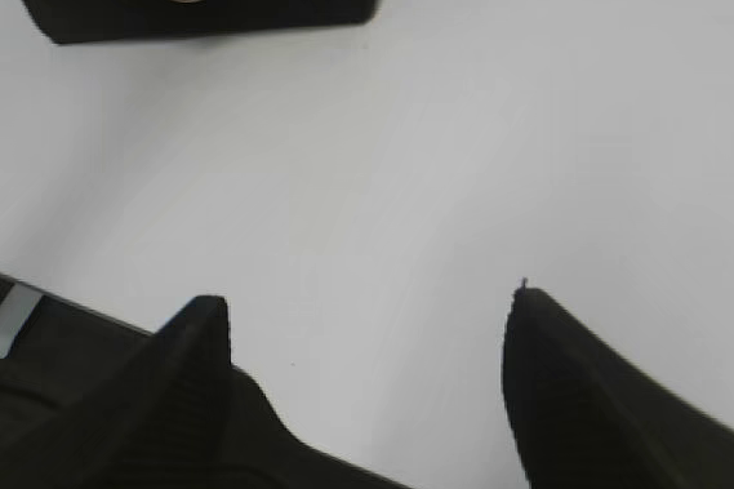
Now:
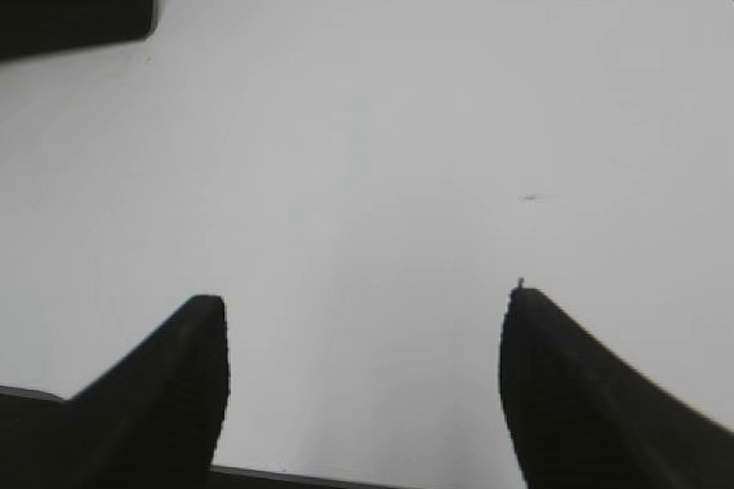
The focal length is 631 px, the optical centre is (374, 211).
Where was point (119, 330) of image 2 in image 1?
[310, 318]
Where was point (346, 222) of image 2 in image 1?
[539, 250]
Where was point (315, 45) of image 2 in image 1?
[534, 47]
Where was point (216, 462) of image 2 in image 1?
[381, 467]
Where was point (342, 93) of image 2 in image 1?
[555, 105]
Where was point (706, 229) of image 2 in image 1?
out of view
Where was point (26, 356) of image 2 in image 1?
hidden
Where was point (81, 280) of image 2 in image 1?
[283, 262]
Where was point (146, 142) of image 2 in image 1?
[354, 133]
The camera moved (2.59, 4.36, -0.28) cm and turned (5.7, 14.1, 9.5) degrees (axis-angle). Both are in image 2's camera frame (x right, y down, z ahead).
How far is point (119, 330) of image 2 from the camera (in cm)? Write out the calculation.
Same point in image 1: (310, 318)
Lens distortion: small
Without the rotation = (310, 318) rotated by (-5.7, -14.1, -9.5) degrees = (169, 415)
Disparity in y = 415 - 330 = 85 px
Pixels from centre = 415 - 211 = 204 px
Depth = (focal length * move down - pixels from centre * move ahead) / disparity = (631 * 4.36 - 204 * (-0.28)) / 85 = (2751.16 - (-57.12)) / 85 = 2808.28 / 85 = 33.0 cm
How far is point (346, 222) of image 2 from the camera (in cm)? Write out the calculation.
Same point in image 1: (539, 250)
Lens distortion: small
Without the rotation = (539, 250) rotated by (-5.7, -14.1, -9.5) degrees = (391, 297)
Disparity in y = 297 - 222 = 75 px
Pixels from centre = 297 - 211 = 86 px
Depth = (focal length * move down - pixels from centre * move ahead) / disparity = (631 * 4.36 - 86 * (-0.28)) / 75 = (2751.16 - (-24.08)) / 75 = 2775.24 / 75 = 37.0 cm
